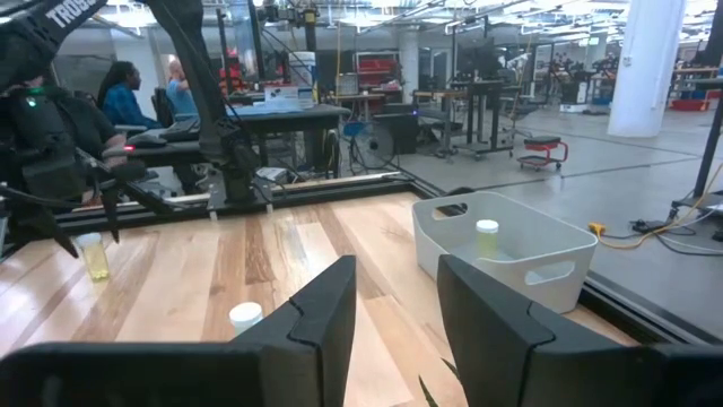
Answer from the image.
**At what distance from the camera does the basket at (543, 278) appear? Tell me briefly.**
Measured from the camera, the basket at (543, 278) is 37.8cm away.

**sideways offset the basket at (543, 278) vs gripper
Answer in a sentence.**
Compared with the fingertips, the basket at (543, 278) sits off to the side by 17.7cm to the right.

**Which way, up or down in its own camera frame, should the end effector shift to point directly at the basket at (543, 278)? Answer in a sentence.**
In this camera frame, the fingers aim at the basket at (543, 278) once they move down.

